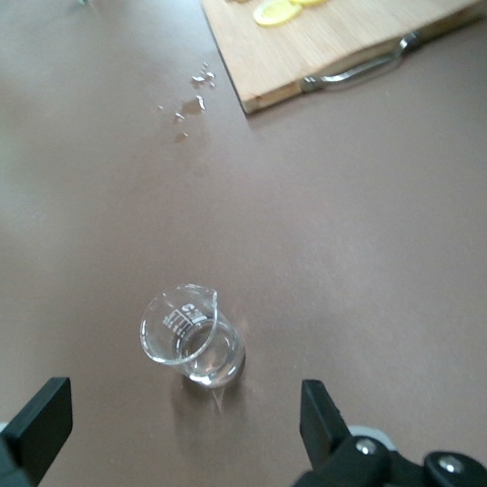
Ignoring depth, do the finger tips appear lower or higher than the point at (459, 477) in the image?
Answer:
Higher
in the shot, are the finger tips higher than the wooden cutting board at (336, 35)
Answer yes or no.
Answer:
No
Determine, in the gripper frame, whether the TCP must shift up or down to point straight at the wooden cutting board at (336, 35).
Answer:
Up
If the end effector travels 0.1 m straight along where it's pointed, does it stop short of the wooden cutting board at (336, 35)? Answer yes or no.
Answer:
Yes
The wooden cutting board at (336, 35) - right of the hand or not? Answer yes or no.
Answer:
Yes
